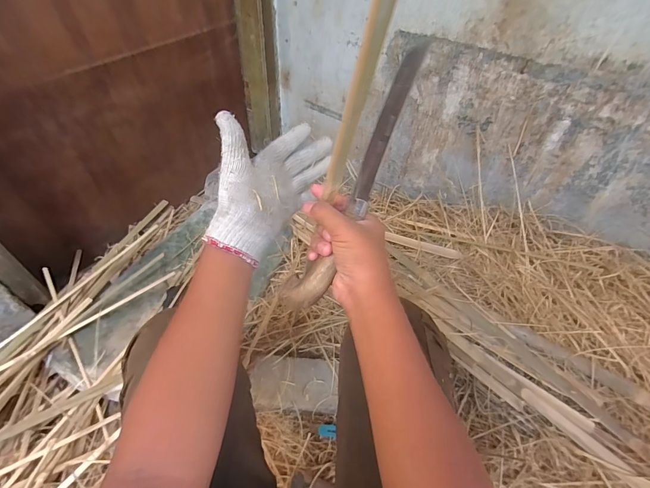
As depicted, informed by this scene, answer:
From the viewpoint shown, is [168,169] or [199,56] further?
[168,169]

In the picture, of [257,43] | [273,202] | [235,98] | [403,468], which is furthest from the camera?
[235,98]

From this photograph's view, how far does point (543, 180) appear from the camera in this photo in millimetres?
789

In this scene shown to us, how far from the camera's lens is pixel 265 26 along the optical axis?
95.1cm

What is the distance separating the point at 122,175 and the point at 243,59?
20.08 inches

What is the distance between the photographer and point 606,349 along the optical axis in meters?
0.658

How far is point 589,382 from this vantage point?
64.7 cm

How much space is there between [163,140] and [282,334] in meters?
0.671

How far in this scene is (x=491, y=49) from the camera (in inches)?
27.40

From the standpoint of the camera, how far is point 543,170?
30.58 inches

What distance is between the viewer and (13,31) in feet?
2.038

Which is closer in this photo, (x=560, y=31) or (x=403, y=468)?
(x=403, y=468)

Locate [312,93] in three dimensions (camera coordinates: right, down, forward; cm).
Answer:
(-3.8, -47.0, 105.5)

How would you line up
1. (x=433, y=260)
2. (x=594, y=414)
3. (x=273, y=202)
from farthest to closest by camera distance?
1. (x=433, y=260)
2. (x=594, y=414)
3. (x=273, y=202)

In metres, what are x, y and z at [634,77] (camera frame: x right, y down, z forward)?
(0.541, -0.291, 0.591)

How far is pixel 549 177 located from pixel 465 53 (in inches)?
13.36

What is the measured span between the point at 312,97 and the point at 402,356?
951 mm

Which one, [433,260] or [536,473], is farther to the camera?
[433,260]

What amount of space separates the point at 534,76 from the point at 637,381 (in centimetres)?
61.3

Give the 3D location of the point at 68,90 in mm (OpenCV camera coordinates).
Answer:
(-563, -338, 742)

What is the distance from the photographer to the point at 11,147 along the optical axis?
717 millimetres

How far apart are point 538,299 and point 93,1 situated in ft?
3.748

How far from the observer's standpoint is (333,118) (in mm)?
1075
